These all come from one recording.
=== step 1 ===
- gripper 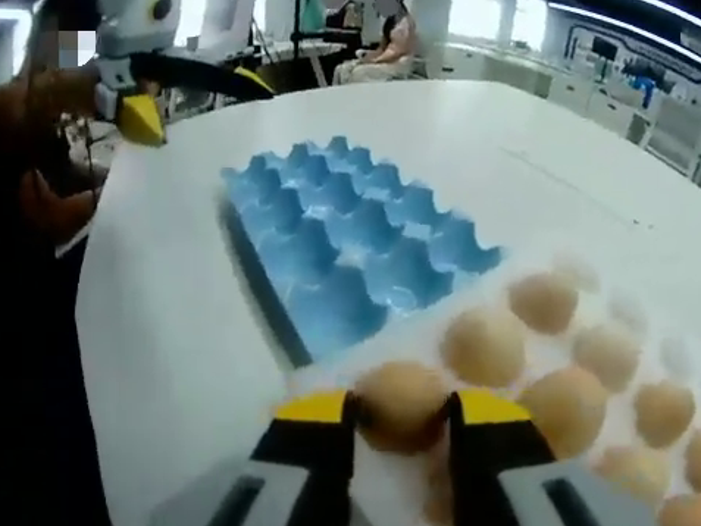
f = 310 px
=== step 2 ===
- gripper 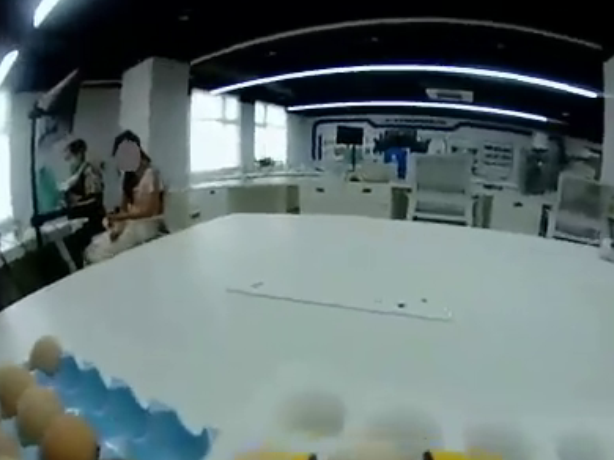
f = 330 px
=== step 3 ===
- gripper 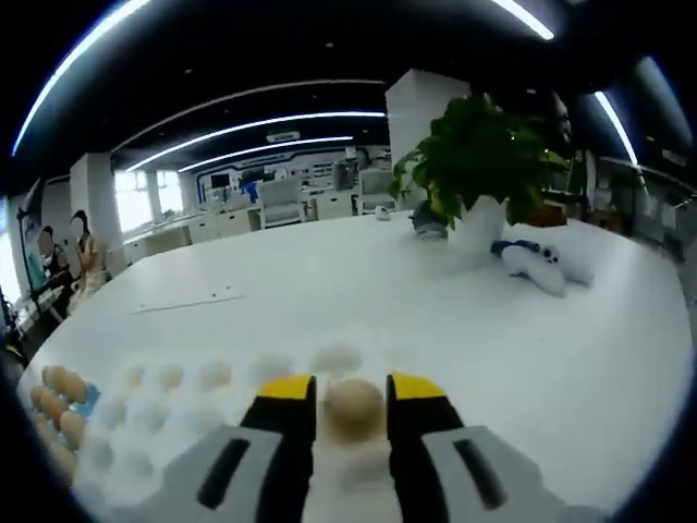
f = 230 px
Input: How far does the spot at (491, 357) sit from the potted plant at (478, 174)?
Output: About 29.4 cm
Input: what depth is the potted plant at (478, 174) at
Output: About 32.2 cm
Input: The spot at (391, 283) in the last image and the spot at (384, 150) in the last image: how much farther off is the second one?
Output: About 556.6 cm
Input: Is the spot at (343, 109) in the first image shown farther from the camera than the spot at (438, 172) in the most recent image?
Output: Yes
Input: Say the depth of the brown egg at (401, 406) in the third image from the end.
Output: About 10.2 cm
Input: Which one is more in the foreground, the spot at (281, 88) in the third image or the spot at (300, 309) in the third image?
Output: The spot at (300, 309) in the third image
